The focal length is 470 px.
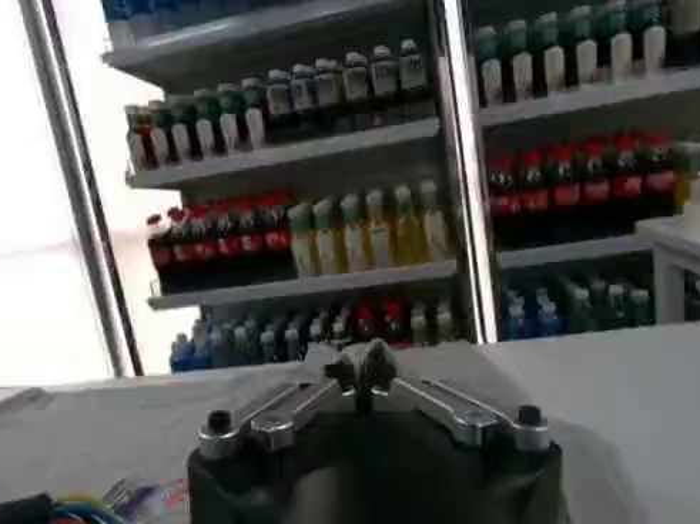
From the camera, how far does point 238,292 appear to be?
1307 mm

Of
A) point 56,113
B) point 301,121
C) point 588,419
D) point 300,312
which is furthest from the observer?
point 56,113

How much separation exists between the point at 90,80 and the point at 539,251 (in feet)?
6.218

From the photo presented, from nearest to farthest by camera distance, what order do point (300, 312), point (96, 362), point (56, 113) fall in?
point (300, 312) → point (56, 113) → point (96, 362)

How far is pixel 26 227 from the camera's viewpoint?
7.054 ft

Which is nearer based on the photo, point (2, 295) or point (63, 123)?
point (63, 123)

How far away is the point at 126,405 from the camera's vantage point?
1.574ft

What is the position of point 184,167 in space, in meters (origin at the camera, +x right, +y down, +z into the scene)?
(-0.458, -0.262, 1.306)

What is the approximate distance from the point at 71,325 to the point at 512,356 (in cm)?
230.1

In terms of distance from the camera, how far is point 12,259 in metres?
2.198

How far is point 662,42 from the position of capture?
109.4 cm

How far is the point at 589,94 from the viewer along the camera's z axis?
1.116 meters

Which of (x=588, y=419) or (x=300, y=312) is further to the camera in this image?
(x=300, y=312)

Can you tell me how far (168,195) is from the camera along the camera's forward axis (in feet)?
6.514

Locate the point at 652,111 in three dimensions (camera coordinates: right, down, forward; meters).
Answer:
(0.889, -0.442, 1.389)

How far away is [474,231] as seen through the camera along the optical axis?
42.62 inches

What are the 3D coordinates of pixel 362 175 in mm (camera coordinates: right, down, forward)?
(42, -283, 1564)

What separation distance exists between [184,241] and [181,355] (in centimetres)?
34.6

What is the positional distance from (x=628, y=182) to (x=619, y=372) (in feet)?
2.963

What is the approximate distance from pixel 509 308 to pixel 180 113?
1.048m

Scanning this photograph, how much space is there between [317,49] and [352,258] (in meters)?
0.654

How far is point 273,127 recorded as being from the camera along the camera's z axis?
1293 mm

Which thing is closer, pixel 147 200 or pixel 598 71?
pixel 598 71
